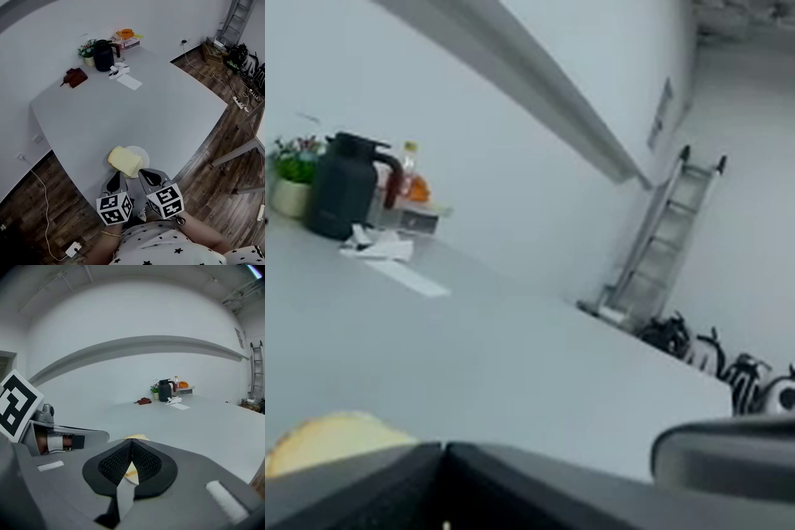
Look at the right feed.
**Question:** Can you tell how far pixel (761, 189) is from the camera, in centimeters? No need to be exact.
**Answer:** Pixel (761, 189) sits about 314 cm away.

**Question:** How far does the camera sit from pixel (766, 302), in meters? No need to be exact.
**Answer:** I'd say 3.11 m.

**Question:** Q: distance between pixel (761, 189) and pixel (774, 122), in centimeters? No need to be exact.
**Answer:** Approximately 61 cm.

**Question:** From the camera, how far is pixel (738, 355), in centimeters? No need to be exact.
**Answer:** Its depth is about 317 cm.

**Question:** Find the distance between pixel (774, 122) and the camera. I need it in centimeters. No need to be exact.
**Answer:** Somewhere near 309 cm.

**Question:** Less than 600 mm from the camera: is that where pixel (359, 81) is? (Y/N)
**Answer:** N

